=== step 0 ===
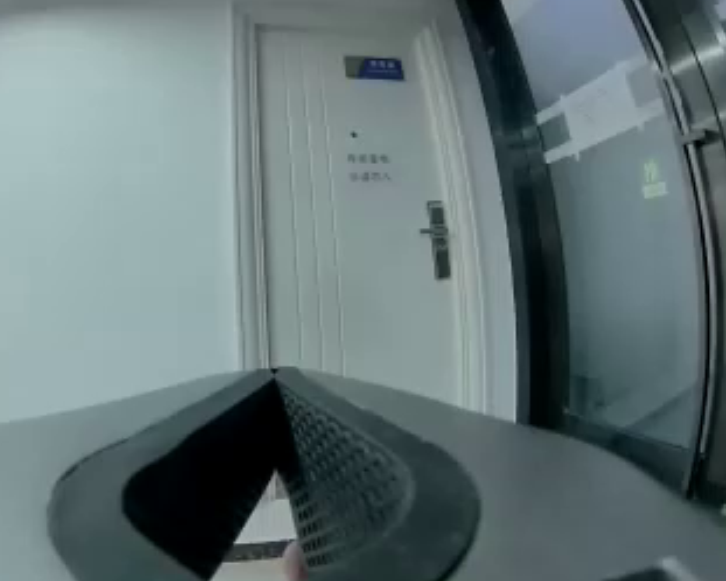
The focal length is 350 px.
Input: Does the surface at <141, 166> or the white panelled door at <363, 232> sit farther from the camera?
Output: The white panelled door at <363, 232>
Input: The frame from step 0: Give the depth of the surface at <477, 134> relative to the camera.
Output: Approximately 157 cm
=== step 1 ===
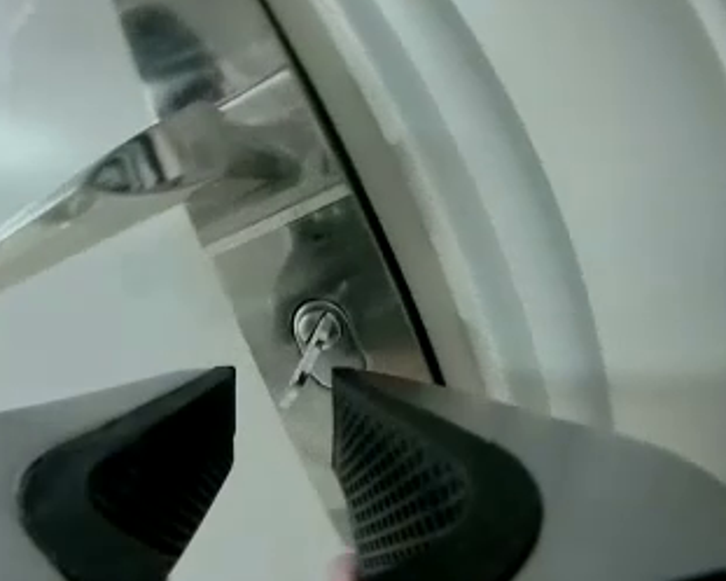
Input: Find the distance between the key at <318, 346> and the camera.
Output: Approximately 14 cm
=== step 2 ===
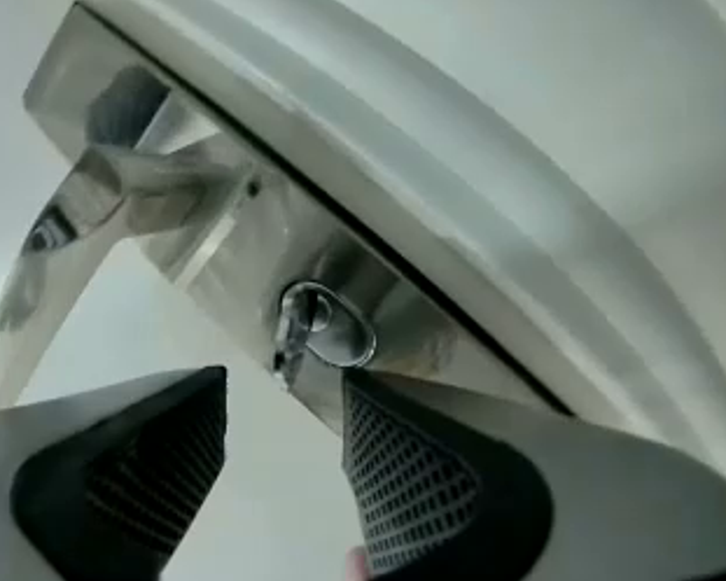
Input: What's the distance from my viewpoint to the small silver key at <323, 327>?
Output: Approximately 14 cm
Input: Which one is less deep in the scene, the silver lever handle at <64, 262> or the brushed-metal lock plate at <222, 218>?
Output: The silver lever handle
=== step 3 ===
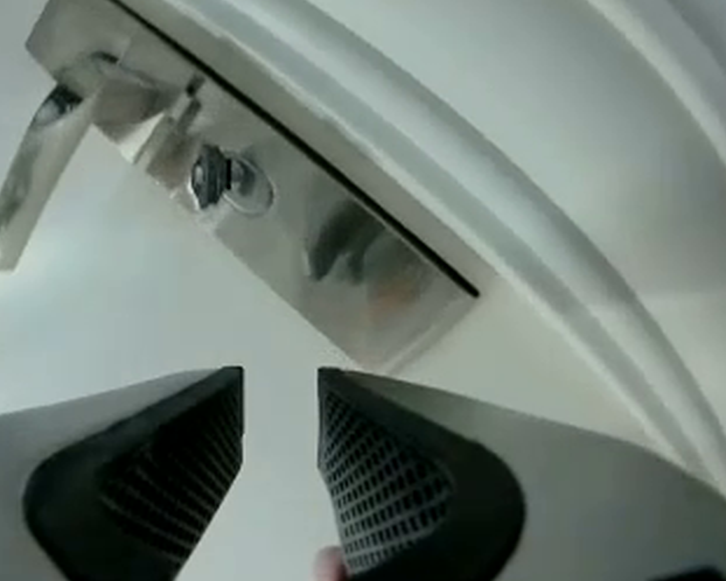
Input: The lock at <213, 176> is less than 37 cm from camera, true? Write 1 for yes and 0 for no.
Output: 1
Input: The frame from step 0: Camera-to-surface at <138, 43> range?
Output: Approximately 100 cm
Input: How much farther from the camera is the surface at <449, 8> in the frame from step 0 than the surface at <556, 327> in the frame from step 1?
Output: 141 cm
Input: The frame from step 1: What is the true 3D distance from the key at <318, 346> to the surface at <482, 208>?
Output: Approximately 8 cm
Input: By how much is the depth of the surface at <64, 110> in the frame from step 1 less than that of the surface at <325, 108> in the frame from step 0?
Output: 122 cm
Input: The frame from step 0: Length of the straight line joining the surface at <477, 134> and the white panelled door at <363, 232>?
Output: Approximately 75 cm
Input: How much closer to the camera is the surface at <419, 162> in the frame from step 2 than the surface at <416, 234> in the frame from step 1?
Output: 3 cm
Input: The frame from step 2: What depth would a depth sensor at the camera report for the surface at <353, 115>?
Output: Approximately 9 cm
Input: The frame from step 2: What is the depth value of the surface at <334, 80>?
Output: Approximately 9 cm
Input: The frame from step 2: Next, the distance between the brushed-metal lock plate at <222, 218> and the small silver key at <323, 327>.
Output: Approximately 6 cm
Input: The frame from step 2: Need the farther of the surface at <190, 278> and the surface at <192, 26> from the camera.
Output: The surface at <190, 278>
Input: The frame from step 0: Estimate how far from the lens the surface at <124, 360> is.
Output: Approximately 110 cm
